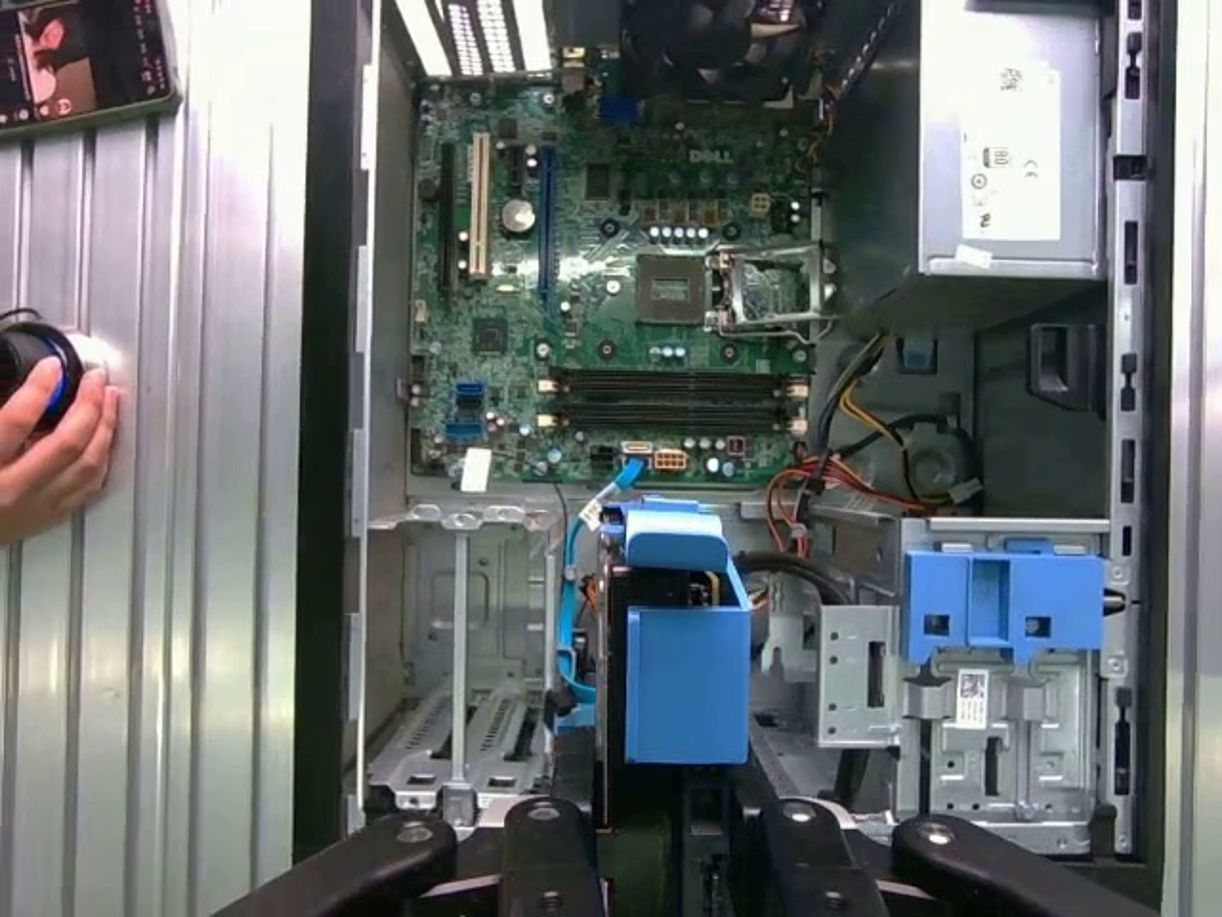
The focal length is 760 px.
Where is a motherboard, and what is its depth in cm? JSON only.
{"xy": [613, 243], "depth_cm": 46.1}
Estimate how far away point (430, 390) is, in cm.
45.8
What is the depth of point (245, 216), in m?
0.48
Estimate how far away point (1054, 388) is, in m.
0.33
